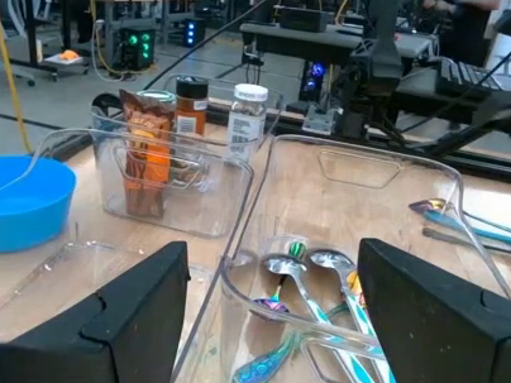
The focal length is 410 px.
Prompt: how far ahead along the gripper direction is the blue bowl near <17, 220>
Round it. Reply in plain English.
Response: Counting only the direction the gripper points, the blue bowl is ahead of the jaw tips by 8 inches.

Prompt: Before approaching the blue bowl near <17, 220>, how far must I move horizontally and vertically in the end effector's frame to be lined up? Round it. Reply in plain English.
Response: Aligning the claw with the blue bowl near <17, 220> in the end effector's frame takes 7 inches left and 4 inches down.

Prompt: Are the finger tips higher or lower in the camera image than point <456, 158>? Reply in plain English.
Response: The finger tips are lower in the camera image.

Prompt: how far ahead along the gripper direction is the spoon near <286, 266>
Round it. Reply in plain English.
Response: Counting only the direction the gripper points, the spoon near <286, 266> is ahead of the jaw tips by 9 inches.

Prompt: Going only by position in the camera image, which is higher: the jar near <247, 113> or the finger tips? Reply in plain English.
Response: The jar near <247, 113> is higher in the camera image.

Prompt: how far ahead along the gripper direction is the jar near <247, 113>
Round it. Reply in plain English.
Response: Counting only the direction the gripper points, the jar near <247, 113> is ahead of the jaw tips by 17 inches.

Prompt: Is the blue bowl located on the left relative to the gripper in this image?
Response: yes

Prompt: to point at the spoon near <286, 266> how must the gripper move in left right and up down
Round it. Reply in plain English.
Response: To face the spoon near <286, 266> head-on, the hand should translate 2 inches right and 6 inches down.

